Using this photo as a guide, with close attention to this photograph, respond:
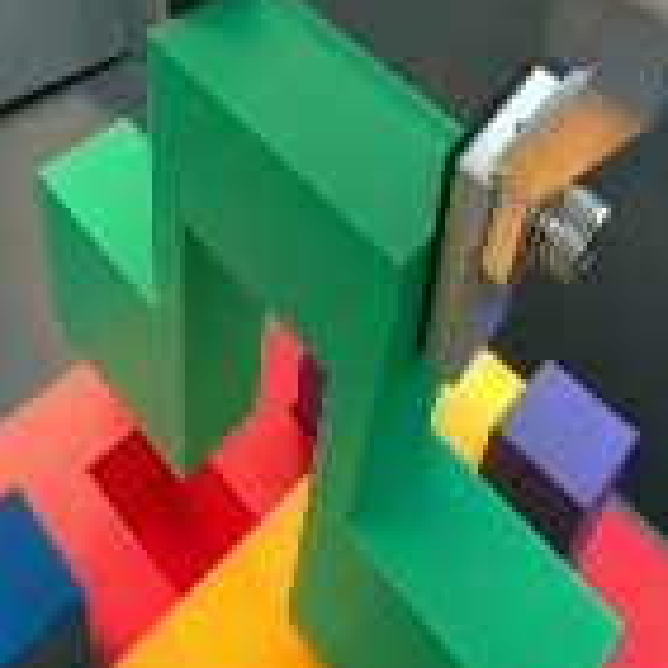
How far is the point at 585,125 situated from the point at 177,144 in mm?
75

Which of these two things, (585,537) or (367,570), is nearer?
(367,570)

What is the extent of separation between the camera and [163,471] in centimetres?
28.4

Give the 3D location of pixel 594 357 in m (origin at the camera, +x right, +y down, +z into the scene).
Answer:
(0.117, 0.008, 0.341)

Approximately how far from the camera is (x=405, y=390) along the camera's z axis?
133mm

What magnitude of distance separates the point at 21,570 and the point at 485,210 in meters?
0.122

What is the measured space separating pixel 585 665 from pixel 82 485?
0.552 feet

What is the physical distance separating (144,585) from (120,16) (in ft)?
1.195

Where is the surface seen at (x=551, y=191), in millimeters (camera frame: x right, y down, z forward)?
(28, -14, 99)

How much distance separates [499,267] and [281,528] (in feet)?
0.402

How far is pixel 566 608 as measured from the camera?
0.143 meters

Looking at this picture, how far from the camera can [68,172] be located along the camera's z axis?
0.187 m

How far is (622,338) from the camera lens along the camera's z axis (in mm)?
332

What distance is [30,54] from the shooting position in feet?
1.510

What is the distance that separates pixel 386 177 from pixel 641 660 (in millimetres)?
176

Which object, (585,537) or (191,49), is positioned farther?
(585,537)

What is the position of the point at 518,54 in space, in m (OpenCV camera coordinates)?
(0.082, -0.093, 0.337)

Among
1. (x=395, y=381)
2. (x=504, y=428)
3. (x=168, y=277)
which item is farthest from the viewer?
(x=504, y=428)

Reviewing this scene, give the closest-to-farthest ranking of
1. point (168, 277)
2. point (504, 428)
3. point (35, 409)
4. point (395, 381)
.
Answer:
point (395, 381)
point (168, 277)
point (504, 428)
point (35, 409)

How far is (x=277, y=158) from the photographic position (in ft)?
0.389

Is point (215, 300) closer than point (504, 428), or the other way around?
point (215, 300)

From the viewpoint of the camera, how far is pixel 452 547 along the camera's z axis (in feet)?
0.484

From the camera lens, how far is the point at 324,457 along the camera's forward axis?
0.142 meters
